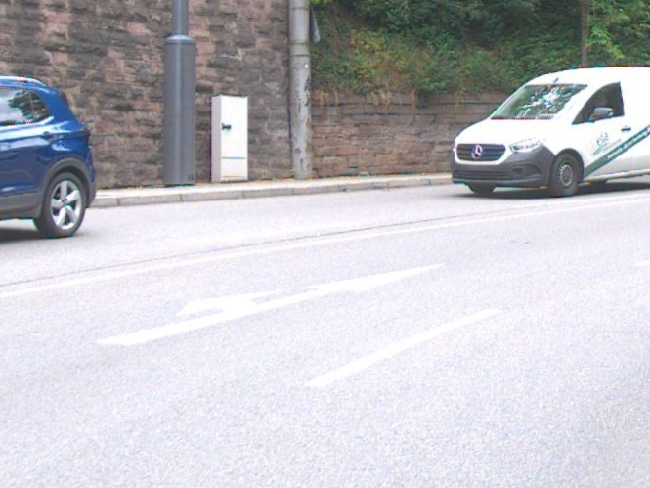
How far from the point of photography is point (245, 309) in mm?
11402

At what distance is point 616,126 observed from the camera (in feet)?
75.9

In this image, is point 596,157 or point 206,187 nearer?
point 596,157

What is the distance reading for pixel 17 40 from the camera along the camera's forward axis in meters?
24.7

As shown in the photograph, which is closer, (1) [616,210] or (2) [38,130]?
(2) [38,130]

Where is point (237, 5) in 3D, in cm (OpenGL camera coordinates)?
(-157, 403, -2801)

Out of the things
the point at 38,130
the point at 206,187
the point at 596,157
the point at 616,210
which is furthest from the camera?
the point at 206,187

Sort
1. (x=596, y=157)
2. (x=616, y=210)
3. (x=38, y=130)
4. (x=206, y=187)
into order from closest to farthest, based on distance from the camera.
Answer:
(x=38, y=130) → (x=616, y=210) → (x=596, y=157) → (x=206, y=187)

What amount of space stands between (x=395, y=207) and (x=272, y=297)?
8685 mm

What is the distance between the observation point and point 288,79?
2864 cm

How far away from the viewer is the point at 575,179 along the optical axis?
22.6 meters

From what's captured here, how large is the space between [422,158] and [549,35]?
4765 millimetres

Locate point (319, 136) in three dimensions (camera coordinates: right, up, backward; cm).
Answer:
(-10, 190, -2920)

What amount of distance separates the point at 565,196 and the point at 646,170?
6.26ft

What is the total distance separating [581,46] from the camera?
1328 inches

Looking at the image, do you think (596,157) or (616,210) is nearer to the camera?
(616,210)

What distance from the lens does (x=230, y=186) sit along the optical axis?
82.0 ft

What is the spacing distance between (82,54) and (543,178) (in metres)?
7.98

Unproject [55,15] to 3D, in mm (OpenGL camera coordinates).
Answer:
(-4263, 3465, -25297)

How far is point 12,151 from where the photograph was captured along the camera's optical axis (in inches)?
607

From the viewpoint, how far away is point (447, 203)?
21.5 metres

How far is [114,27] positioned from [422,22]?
27.4 feet

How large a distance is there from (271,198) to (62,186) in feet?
23.8
